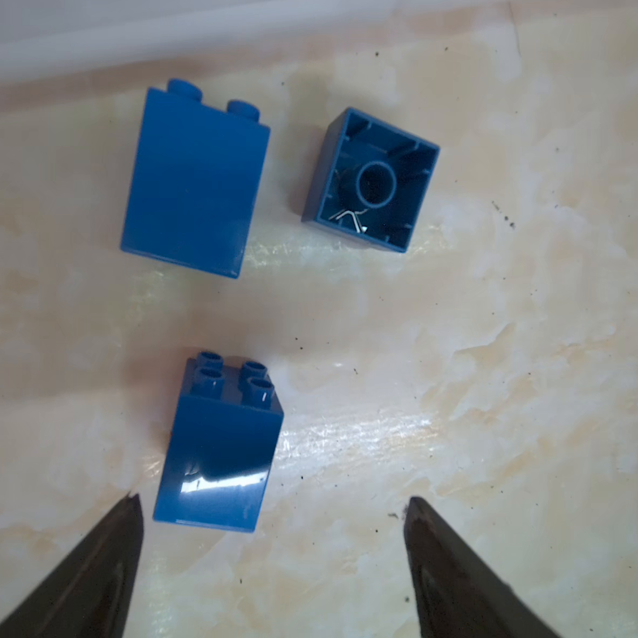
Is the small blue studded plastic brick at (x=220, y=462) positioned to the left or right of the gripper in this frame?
Going by the photo, left.
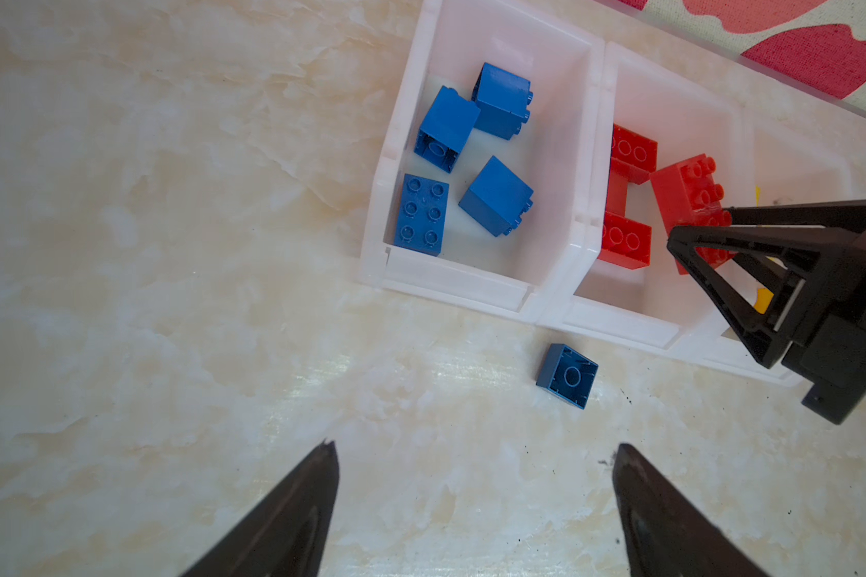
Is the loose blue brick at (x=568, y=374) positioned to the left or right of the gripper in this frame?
Going by the photo, right.
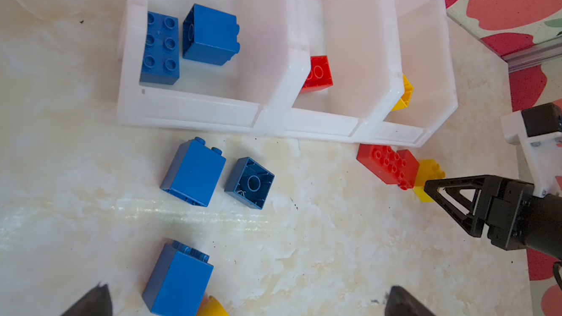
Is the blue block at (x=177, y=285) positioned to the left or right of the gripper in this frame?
Going by the photo, left.
